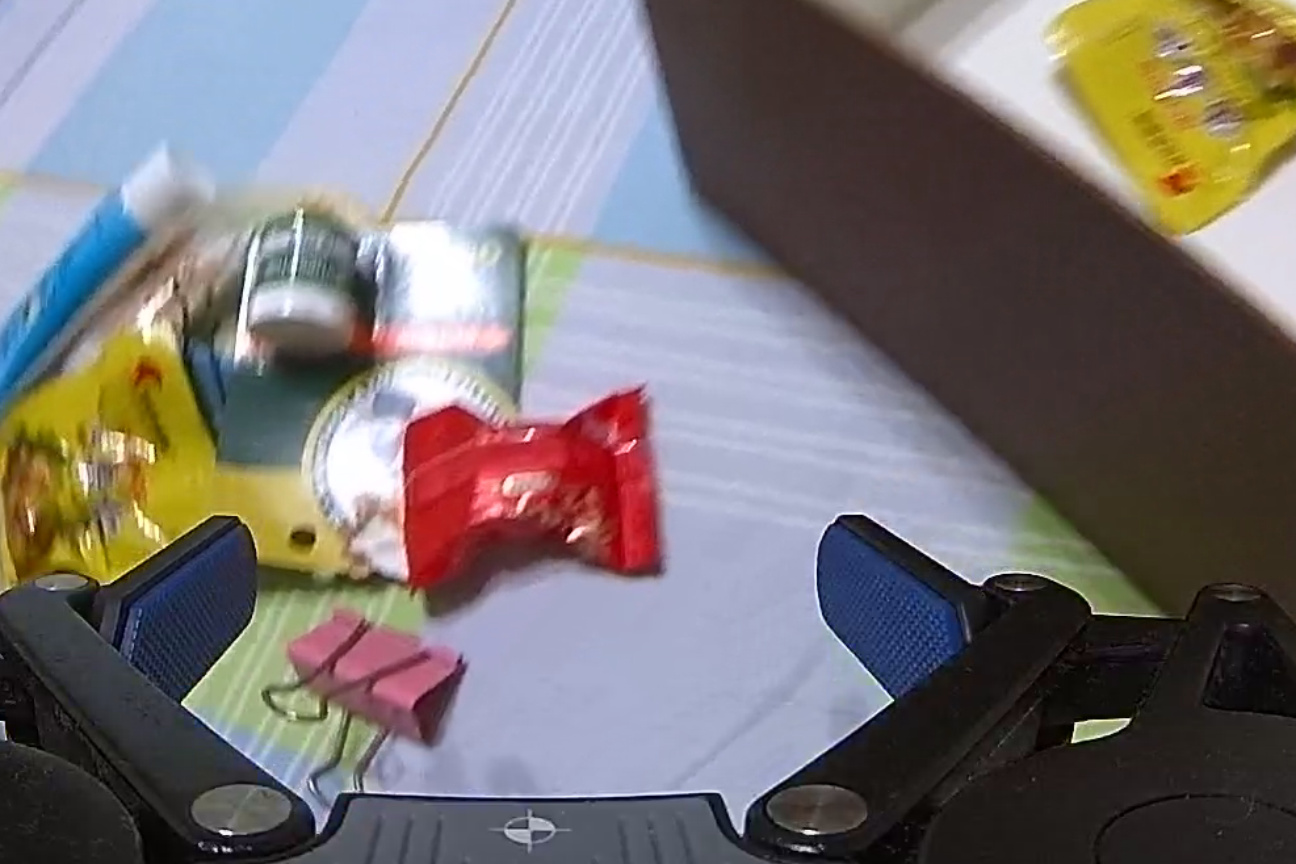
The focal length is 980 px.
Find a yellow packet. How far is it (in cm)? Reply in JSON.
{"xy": [1198, 84], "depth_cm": 25.7}
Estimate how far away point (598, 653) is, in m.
0.24
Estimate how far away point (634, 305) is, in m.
0.29
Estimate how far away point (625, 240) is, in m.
0.31
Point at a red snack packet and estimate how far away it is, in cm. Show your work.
Position in the image: (570, 482)
Opposite edges: (404, 497), (655, 480)
Size in the image = √((655 − 404)² + (497 − 480)²) = 252 px
Real size ≈ 6.6 cm
Depth = focal length × real size ÷ size in the image = 980 × 6.6 ÷ 252 = 25.7 cm
